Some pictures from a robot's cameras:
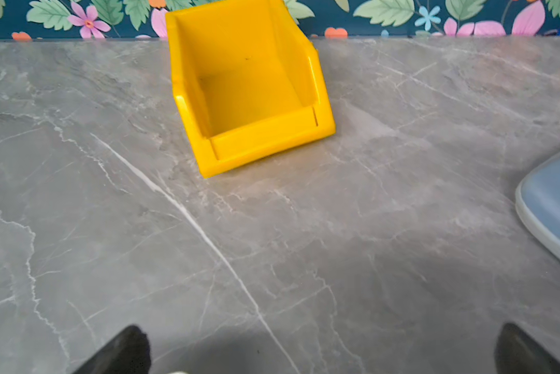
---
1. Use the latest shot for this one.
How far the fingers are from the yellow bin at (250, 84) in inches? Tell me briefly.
Around 13.0 inches, I'd say.
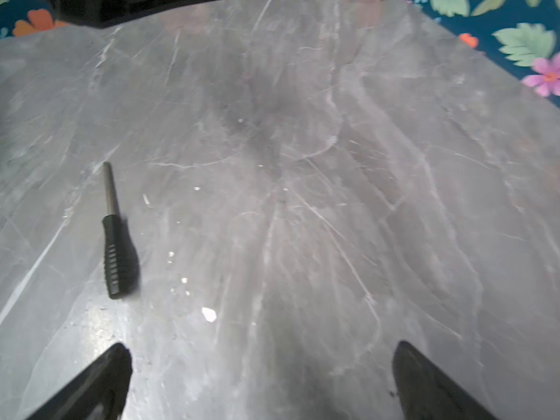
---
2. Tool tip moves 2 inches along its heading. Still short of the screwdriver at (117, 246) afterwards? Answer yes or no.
yes
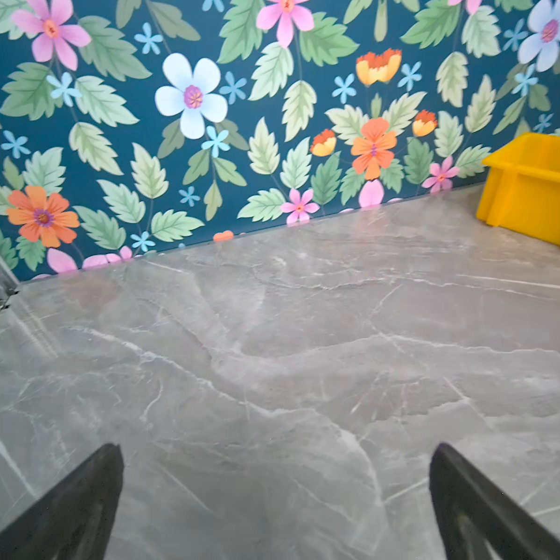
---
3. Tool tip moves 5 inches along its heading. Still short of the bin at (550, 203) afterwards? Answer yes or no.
yes
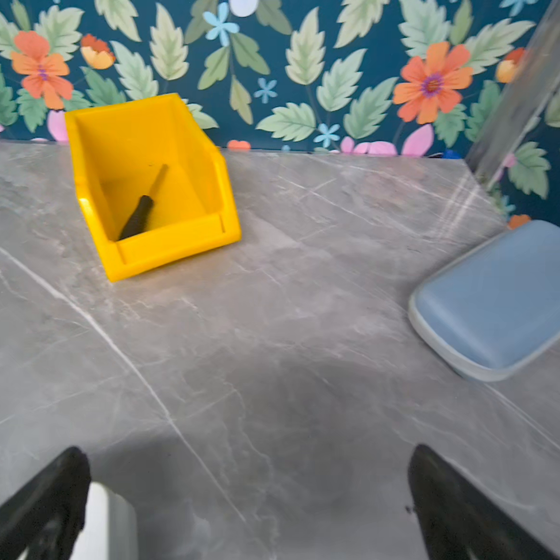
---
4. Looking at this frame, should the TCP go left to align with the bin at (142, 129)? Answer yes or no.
yes
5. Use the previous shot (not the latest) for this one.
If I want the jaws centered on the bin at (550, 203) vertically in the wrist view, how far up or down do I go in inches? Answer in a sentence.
Nudge it 0.1 inches up.
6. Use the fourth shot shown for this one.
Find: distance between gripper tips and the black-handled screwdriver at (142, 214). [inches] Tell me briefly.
Around 10.8 inches, I'd say.
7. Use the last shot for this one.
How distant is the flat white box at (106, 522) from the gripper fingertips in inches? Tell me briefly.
Approximately 3.6 inches.
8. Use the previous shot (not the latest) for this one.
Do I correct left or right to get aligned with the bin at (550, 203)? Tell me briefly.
Right for the bin at (550, 203).
